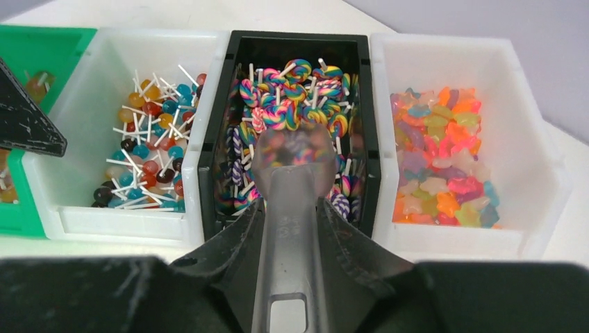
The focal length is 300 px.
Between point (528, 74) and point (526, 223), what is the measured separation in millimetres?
165

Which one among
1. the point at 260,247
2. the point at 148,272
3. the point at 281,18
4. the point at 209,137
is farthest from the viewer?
the point at 281,18

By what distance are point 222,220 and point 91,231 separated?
0.333ft

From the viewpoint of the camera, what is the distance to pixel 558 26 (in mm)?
255

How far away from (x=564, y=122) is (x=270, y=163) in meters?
0.311

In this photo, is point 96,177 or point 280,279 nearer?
point 280,279

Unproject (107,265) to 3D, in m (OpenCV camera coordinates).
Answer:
(-0.020, 0.011, 0.031)

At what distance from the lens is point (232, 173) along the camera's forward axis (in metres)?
0.241

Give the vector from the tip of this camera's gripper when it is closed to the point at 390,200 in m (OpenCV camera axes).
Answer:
(0.065, 0.007, 0.053)

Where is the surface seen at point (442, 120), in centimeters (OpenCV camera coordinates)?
(13.7, -4.1, 27.9)

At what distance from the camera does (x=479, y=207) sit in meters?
0.239

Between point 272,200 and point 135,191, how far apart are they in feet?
0.566

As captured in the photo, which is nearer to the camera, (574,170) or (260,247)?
(260,247)

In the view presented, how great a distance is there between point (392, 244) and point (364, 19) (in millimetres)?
300

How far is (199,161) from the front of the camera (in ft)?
0.647

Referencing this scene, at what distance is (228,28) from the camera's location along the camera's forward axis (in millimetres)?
387

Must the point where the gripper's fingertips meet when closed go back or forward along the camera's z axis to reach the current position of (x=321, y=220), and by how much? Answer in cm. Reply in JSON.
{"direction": "back", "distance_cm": 3.6}

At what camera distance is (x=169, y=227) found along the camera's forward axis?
0.705 ft

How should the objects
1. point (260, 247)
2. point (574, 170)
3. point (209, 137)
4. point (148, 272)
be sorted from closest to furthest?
1. point (148, 272)
2. point (260, 247)
3. point (209, 137)
4. point (574, 170)

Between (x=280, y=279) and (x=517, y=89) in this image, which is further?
(x=517, y=89)

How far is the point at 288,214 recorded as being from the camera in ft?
0.444

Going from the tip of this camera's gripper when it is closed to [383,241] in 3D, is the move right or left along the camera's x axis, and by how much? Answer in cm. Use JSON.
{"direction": "right", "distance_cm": 6.5}

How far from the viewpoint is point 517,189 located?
22.8cm

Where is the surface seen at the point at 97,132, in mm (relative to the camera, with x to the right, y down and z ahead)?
(-175, -27, 256)

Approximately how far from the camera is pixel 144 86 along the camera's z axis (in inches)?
11.91

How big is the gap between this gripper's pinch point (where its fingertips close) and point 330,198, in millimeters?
102

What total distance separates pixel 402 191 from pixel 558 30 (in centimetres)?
19.3
